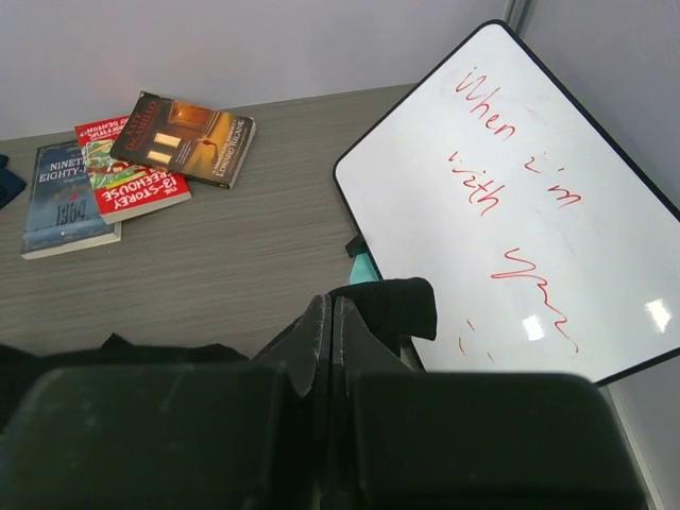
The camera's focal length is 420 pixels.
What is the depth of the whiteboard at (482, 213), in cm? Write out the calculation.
True size ≈ 41.0 cm
Edge pixels: (389, 112), (628, 372)
Size in pixels = √((628 - 389)² + (372 - 112)²) = 353 px
Depth = focal length × true size / size in pixels = 420 × 41.0 / 353 = 48.8 cm
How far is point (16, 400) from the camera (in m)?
0.507
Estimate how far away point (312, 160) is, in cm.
67.2
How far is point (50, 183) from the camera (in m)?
0.660
